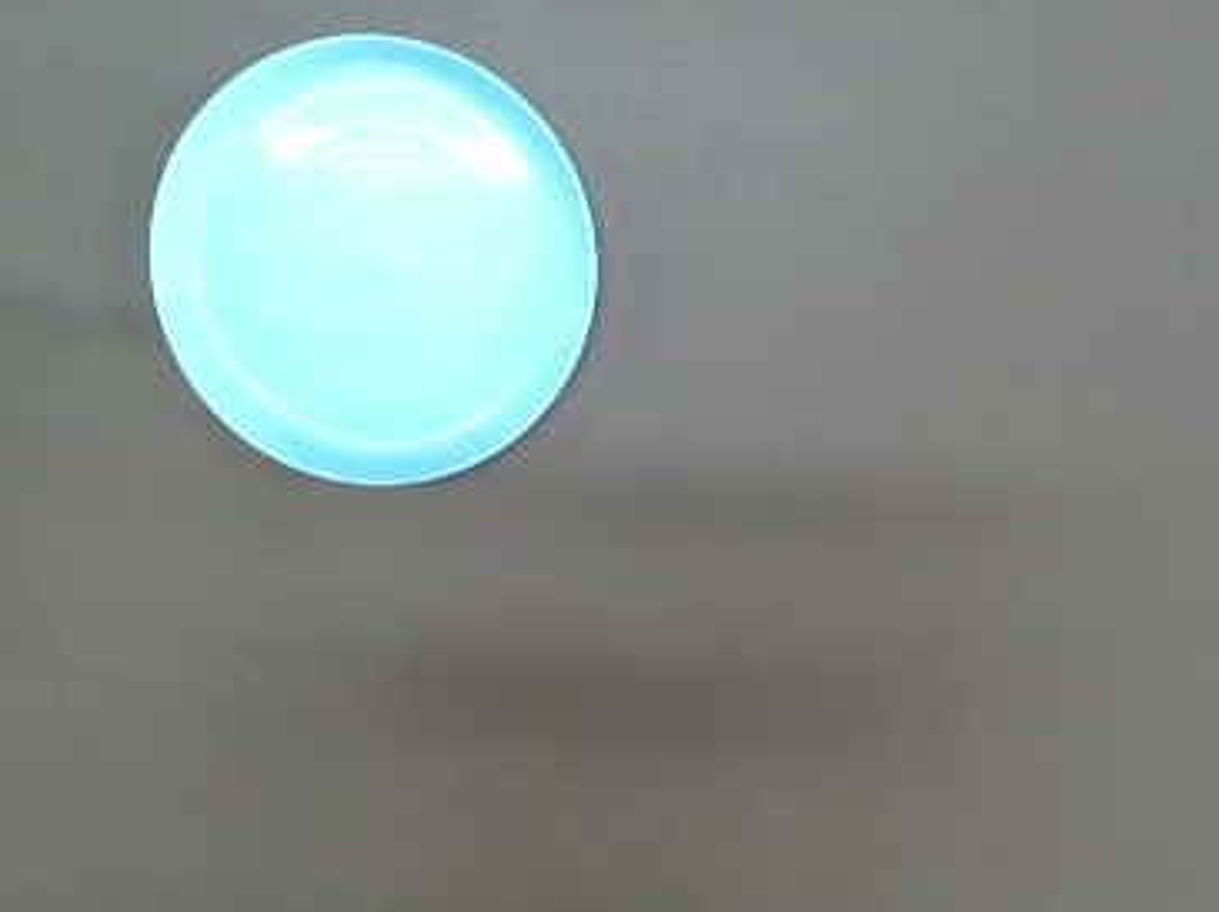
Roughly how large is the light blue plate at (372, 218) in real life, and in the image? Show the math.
True span ~ 18.8 cm
Edges: (151, 258), (596, 258)
Apparent span = 596 - 151 = 445 px
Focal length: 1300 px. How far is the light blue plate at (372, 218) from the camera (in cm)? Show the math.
Depth = focal length * true span / apparent span = 1300 * 18.8 / 445 = 54.9 cm
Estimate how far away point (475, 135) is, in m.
0.544
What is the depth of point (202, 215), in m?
0.544
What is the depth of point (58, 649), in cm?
58.5
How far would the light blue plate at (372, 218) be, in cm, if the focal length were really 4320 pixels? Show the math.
Depth = focal length * true span / apparent span = 4320 * 18.8 / 445 = 182.5 cm
